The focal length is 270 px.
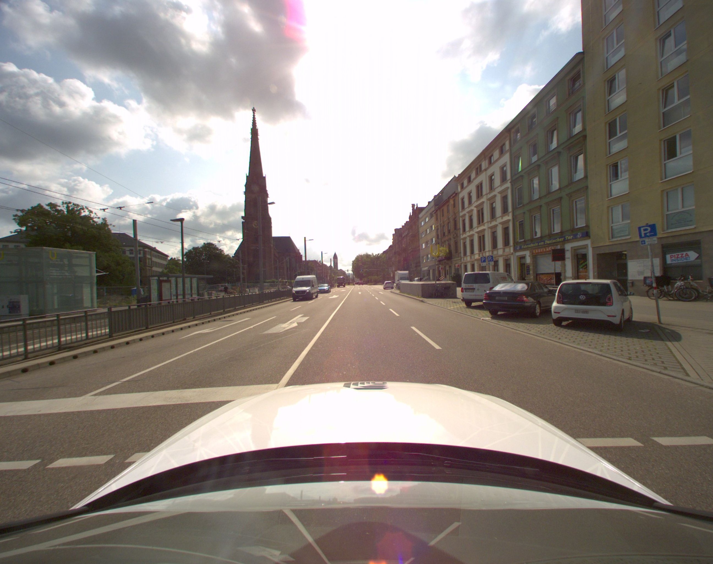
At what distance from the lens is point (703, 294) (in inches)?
495

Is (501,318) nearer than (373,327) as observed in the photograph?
No

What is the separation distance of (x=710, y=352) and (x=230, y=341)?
1092cm

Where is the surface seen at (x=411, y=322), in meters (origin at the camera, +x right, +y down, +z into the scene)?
(1.86, 1.56, 9.98)

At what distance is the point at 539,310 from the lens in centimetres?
912

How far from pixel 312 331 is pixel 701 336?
33.6 feet

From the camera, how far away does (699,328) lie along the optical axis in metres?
7.70

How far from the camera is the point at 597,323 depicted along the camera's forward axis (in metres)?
8.10

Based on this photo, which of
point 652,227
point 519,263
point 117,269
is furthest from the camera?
point 117,269

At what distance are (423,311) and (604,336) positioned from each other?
7507 mm

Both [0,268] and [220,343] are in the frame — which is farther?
[0,268]

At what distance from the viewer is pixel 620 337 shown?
264 inches

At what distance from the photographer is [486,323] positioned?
9.50 m

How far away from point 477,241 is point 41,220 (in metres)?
80.7

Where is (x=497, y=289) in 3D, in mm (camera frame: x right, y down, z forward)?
(5807, 383, 11405)

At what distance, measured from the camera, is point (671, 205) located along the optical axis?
1409 centimetres

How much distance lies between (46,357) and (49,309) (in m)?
15.0

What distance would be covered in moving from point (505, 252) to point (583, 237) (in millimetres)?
10461

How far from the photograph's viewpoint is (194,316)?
1275 centimetres

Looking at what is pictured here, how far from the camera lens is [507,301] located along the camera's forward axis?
1064 cm

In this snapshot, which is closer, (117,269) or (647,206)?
(647,206)

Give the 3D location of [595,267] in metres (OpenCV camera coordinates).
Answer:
(16.68, -0.92, 19.01)

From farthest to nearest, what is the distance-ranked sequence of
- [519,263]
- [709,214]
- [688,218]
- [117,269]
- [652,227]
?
[117,269] → [519,263] → [652,227] → [688,218] → [709,214]
